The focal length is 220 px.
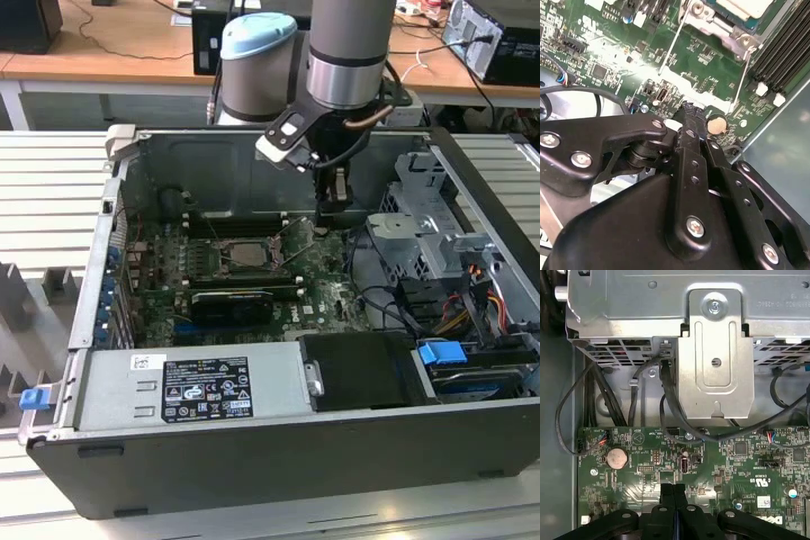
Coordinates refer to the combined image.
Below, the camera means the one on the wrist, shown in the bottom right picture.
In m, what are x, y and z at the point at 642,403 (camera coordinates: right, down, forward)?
(-0.035, -0.002, 0.236)

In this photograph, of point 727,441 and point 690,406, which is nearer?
point 690,406

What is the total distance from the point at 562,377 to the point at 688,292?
12.4 centimetres

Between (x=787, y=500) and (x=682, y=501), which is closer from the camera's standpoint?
(x=682, y=501)

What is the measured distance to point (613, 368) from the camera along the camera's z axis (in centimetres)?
23.3

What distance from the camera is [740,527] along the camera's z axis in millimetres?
101

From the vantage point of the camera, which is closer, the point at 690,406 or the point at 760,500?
the point at 690,406

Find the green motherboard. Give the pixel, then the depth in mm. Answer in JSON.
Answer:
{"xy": [752, 462], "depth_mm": 226}

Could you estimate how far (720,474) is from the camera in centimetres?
22.3

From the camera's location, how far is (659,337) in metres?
0.15

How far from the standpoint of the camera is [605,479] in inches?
8.48

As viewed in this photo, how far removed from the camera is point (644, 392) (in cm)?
23.6

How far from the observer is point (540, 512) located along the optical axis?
0.15 metres

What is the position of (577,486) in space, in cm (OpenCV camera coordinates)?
(-9.7, 8.1, 21.5)

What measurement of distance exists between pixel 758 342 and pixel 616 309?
98mm

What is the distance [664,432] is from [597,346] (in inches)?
4.07

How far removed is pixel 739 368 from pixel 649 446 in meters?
0.12

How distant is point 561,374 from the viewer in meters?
0.18
